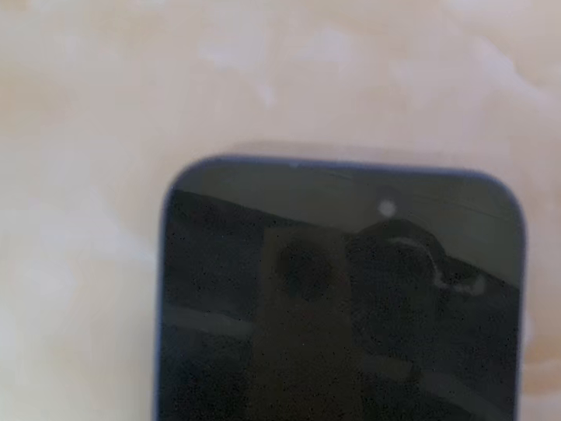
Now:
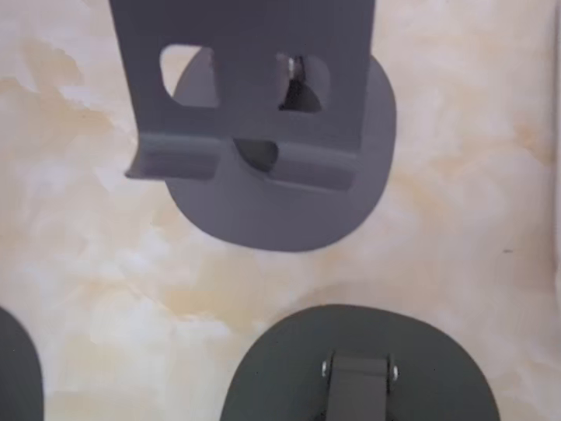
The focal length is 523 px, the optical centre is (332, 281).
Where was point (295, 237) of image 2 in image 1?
out of view
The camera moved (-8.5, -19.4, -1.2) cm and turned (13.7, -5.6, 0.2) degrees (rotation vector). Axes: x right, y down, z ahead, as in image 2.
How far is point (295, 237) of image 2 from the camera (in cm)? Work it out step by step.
Match in image 1: out of view, so can't triangulate
Depth by eye: about 17.9 cm
